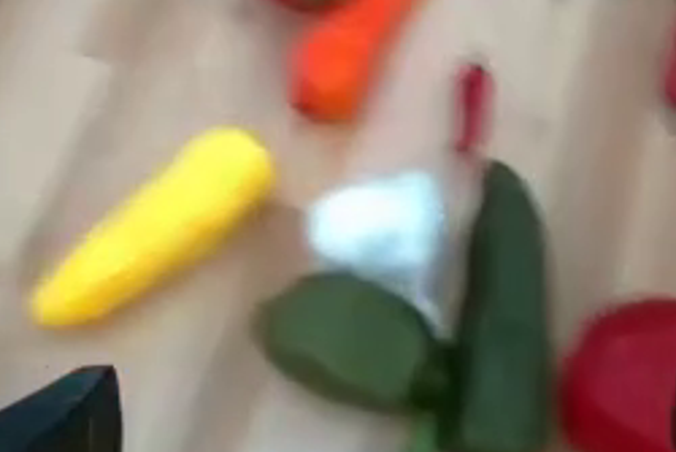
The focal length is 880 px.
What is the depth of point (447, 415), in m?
0.331
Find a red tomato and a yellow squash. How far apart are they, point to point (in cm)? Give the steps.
Red tomato: pixel (661, 334), depth: about 30.2 cm
Yellow squash: pixel (179, 217), depth: about 36.6 cm
Gap across the image: about 18.1 cm
Depth gap = 36.6 - 30.2 = 6.4 cm
Distance = sqrt(gap across the image^2 + depth gap^2) = sqrt(18.1^2 + 6.4^2) = 19.2 cm
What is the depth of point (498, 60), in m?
0.424
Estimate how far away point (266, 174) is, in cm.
37.8
